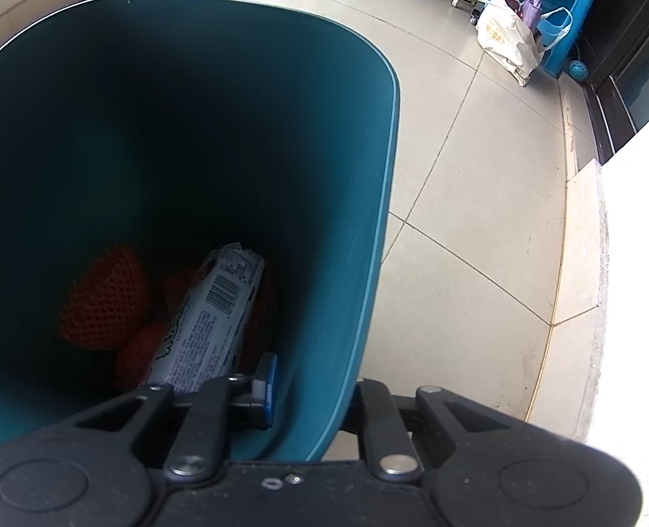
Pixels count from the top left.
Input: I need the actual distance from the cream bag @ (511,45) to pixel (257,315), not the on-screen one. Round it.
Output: 94 centimeters
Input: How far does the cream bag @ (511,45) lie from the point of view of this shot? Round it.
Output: 73 centimeters
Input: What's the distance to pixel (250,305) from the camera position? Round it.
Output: 31 centimeters
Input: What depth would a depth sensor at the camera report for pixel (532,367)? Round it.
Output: 41 centimeters
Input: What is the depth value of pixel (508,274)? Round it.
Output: 47 centimeters
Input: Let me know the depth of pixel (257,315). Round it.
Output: 31 centimeters
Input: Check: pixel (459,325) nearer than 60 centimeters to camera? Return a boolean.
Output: True
